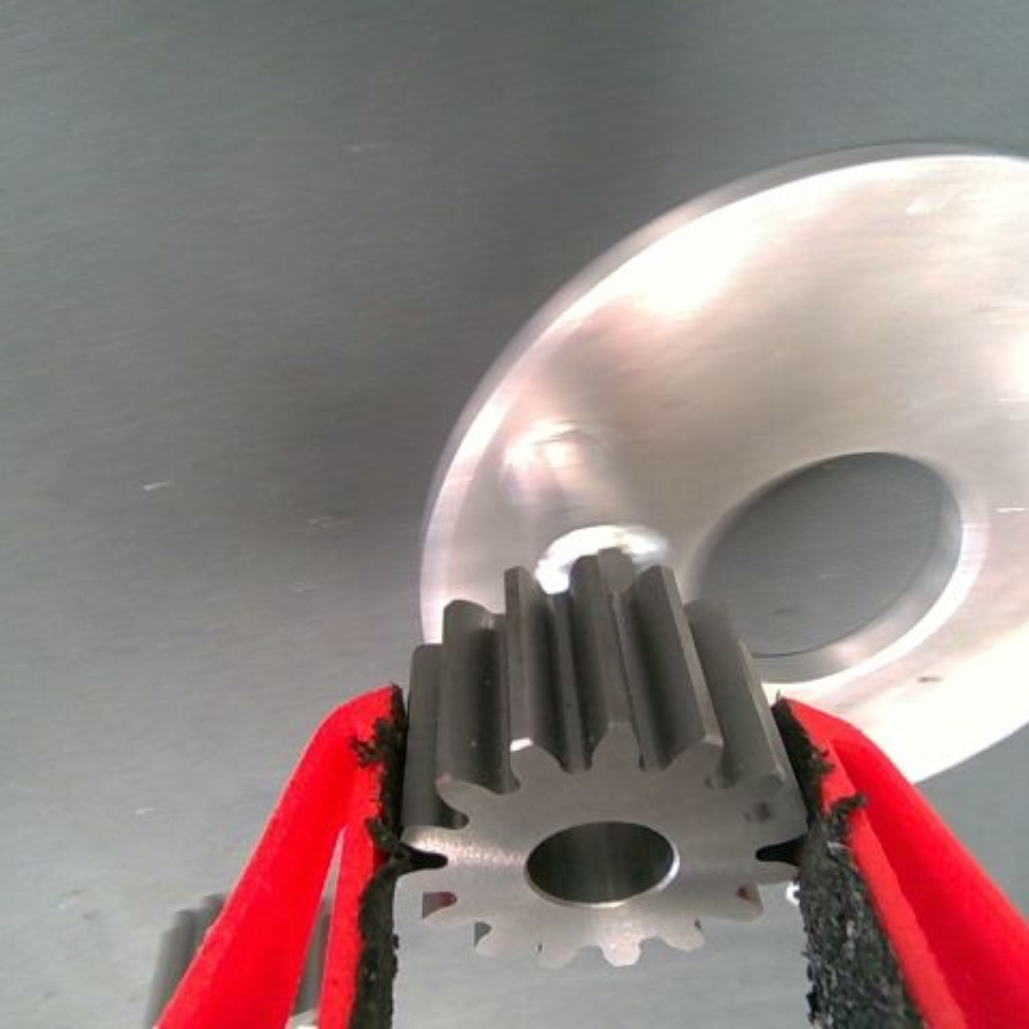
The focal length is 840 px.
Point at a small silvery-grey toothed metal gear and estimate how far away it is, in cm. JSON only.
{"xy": [603, 781], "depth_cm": 7.6}
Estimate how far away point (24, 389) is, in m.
0.113
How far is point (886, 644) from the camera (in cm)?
15.7
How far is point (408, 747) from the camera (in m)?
0.086
